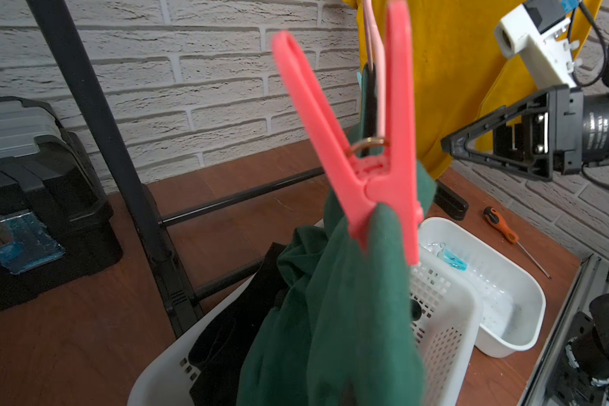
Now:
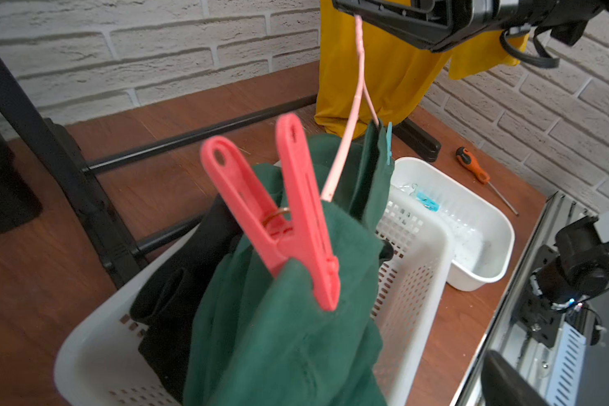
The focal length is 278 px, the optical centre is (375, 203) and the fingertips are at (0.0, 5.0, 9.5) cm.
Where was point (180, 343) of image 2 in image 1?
[223, 388]
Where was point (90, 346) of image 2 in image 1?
[155, 385]
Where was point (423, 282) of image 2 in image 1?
[451, 345]
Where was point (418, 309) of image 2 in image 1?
[446, 374]
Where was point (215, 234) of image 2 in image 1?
[264, 288]
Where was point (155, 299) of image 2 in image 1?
[209, 345]
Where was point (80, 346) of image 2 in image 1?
[147, 384]
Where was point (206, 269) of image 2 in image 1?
[255, 321]
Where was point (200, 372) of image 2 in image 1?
out of view
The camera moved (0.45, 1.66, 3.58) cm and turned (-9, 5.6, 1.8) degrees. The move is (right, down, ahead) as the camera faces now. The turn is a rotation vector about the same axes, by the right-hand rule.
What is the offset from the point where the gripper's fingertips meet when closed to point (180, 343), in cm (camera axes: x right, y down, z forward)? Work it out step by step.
Match in image 1: (223, 388)
Lens distortion: small
Corrected for the turn = (223, 388) rotated by (9, -5.6, -1.8) degrees = (207, 343)
Shift in x = 207 - 180 = 27 px
Pixels from centre = 207 - 375 = -168 px
Depth = (focal length · move right - pixels from centre · move ahead) / shift = (278 · 0.45 - (-168) · 3.58) / 27 = (125.1 - (-601.44)) / 27 = 726.54 / 27 = 26.9 cm
Right of the camera ≈ -18.9 cm
Down from the camera ≈ 12.6 cm
Offset = (right, down, depth) - fingertips = (-18.9, 12.6, 26.9) - (0.0, 5.0, 9.5) = (-18.9, 7.6, 17.4) cm
Between the fingers? no
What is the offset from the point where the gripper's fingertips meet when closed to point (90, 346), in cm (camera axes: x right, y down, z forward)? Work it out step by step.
Match in image 1: (155, 385)
Lens distortion: small
Corrected for the turn = (155, 385) rotated by (9, -5.6, -1.8) degrees = (135, 347)
Shift in x = 135 - 90 = 45 px
Pixels from centre = 135 - 375 = -240 px
Depth = (focal length · move right - pixels from centre · move ahead) / shift = (278 · 0.45 - (-240) · 3.58) / 45 = (125.1 - (-859.2)) / 45 = 984.3 / 45 = 21.9 cm
Right of the camera ≈ -22.5 cm
Down from the camera ≈ 10.6 cm
Offset = (right, down, depth) - fingertips = (-22.5, 10.6, 21.9) - (0.0, 5.0, 9.5) = (-22.5, 5.6, 12.4) cm
Between the fingers? no
